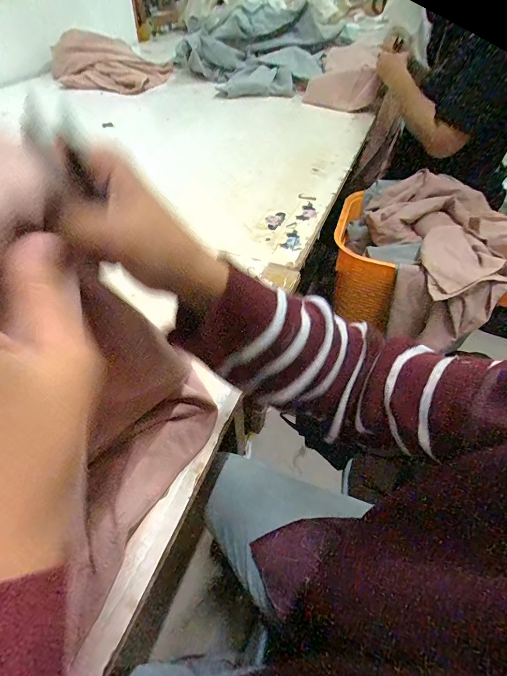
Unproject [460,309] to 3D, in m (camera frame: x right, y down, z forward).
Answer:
(0.455, -0.062, 0.787)

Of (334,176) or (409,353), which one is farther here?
(334,176)

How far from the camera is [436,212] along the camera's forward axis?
0.921 meters

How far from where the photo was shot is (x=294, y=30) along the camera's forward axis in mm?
1385

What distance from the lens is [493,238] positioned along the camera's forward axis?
2.778ft

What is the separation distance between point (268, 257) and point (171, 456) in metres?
0.369

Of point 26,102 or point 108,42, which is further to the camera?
point 108,42

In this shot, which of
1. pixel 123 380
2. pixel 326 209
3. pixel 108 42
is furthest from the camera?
pixel 108 42

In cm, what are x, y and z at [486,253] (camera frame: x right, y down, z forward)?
(55.1, -20.0, 84.5)

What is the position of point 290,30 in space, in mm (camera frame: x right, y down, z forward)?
(148, -1213, 1410)

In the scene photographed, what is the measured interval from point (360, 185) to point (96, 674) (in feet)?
5.409

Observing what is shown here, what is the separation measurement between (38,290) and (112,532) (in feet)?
0.862

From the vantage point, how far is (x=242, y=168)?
0.924 m

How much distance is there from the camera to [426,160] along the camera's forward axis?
3.763 feet

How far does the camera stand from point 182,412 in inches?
15.57

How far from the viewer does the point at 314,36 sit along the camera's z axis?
1240 mm

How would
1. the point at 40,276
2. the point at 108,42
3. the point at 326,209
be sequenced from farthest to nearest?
1. the point at 108,42
2. the point at 326,209
3. the point at 40,276

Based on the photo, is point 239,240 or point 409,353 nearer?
point 409,353

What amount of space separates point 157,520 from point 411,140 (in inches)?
46.91

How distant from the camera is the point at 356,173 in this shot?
1492 mm

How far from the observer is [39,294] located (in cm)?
12.7

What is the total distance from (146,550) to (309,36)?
160.1 cm

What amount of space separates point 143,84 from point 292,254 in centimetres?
100.1
